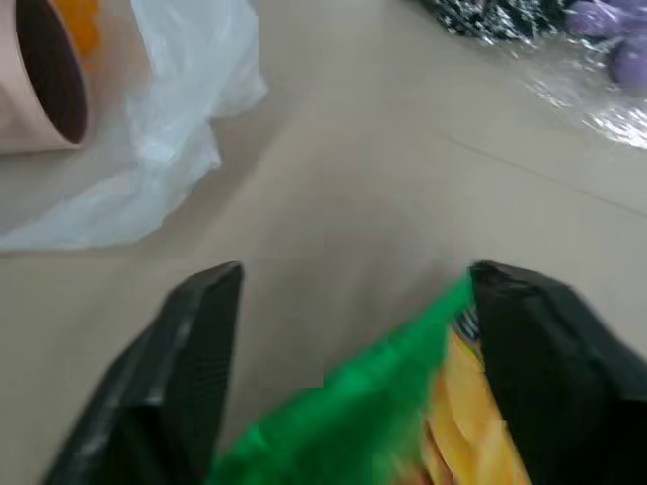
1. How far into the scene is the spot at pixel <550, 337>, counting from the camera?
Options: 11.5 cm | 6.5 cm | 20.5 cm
6.5 cm
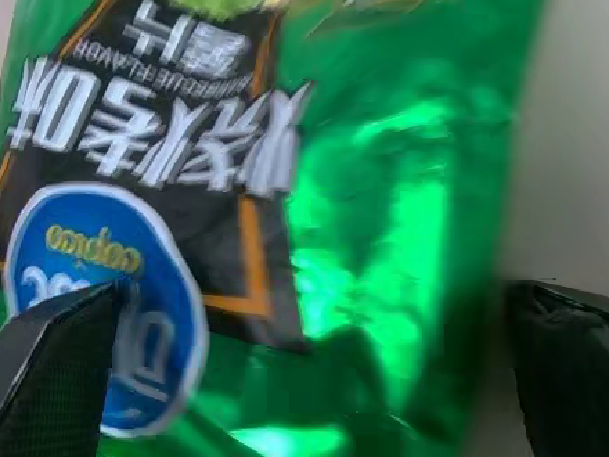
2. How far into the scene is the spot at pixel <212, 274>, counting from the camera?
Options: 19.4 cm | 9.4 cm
9.4 cm
